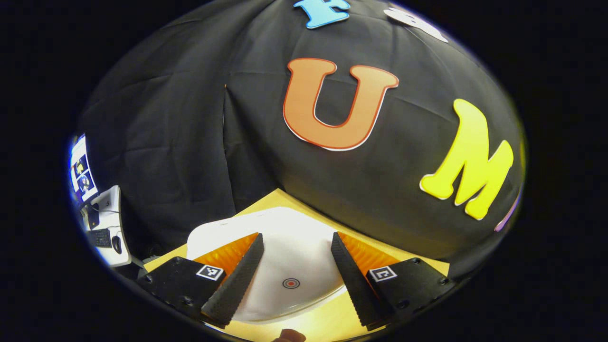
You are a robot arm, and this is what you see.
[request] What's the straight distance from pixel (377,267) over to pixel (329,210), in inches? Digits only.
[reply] 17.0
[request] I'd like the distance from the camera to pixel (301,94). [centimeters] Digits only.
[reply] 34.1
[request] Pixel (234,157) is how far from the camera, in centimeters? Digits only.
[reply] 56.3
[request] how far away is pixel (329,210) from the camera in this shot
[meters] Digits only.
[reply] 0.502
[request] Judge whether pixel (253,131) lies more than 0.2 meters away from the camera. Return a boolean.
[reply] True
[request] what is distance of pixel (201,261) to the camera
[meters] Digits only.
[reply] 0.078
